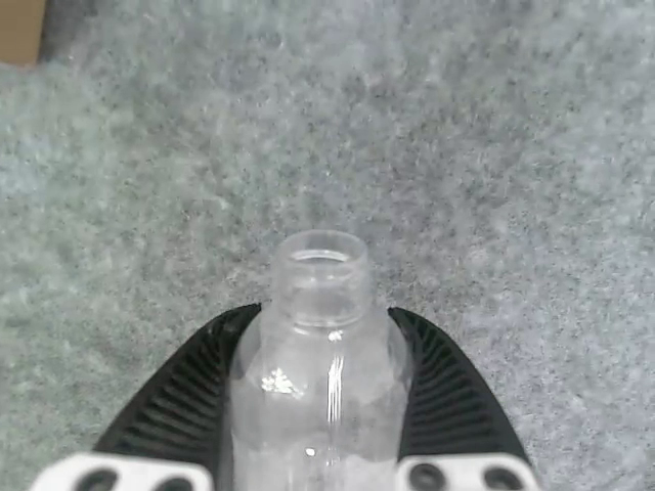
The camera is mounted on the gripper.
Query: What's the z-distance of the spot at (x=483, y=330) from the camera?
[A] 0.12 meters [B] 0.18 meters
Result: B
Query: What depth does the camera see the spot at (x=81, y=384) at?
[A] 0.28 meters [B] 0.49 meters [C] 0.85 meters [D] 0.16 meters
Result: D
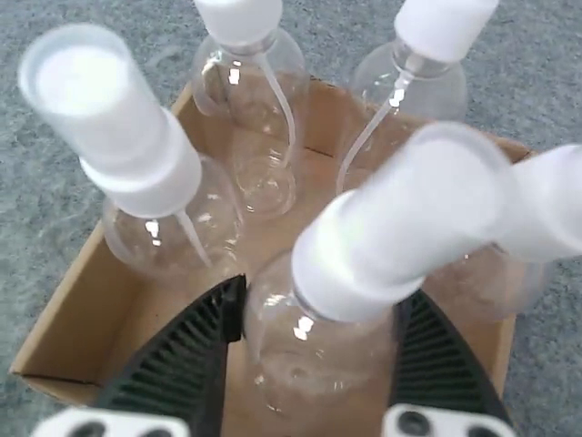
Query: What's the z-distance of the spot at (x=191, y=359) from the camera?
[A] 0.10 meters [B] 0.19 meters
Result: A
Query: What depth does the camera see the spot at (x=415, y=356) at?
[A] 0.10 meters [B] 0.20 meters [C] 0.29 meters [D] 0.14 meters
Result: A
